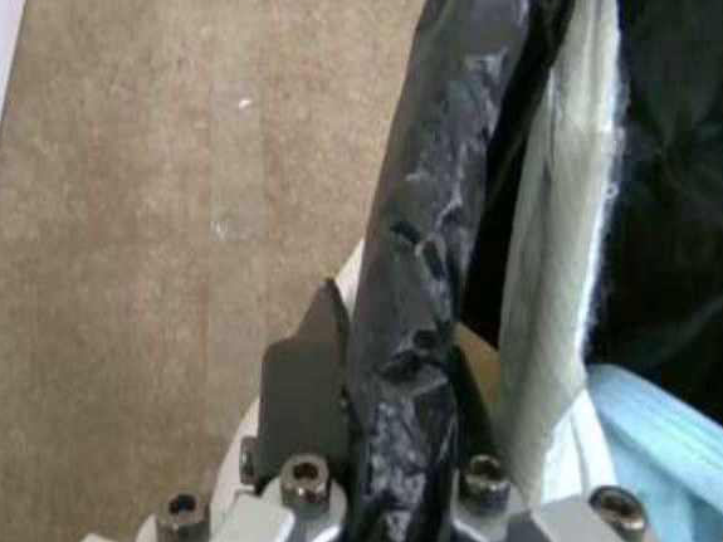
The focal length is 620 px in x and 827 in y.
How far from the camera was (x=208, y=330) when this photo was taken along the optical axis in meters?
0.500

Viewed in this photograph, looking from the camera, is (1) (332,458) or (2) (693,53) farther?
(2) (693,53)

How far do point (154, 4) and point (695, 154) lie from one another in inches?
23.38

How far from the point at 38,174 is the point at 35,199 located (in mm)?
22

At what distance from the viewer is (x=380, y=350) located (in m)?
0.108

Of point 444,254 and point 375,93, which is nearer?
point 444,254

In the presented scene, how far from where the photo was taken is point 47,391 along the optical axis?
1.485 feet

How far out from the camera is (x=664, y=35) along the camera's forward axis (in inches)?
7.00

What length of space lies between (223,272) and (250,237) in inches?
1.47

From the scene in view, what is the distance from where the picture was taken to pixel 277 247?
1.793 feet

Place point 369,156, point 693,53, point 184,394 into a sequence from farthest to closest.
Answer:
point 369,156 → point 184,394 → point 693,53

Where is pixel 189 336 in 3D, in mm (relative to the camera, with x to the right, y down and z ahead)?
(-142, 40, 494)

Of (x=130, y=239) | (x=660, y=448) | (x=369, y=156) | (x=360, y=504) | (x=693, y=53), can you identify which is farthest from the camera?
(x=369, y=156)

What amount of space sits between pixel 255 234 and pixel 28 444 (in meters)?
0.228

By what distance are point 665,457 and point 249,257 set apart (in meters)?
0.392

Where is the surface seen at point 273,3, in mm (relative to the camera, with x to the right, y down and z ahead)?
(-98, -219, 684)

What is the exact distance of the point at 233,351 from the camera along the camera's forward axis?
19.52 inches

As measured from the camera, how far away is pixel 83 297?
1.616 feet

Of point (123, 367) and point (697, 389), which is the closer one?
point (697, 389)

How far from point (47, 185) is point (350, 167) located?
11.01 inches

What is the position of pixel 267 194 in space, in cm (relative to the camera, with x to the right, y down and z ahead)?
(-8.9, -5.3, 56.9)

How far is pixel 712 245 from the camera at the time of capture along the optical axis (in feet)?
0.654

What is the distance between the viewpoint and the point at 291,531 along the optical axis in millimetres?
88
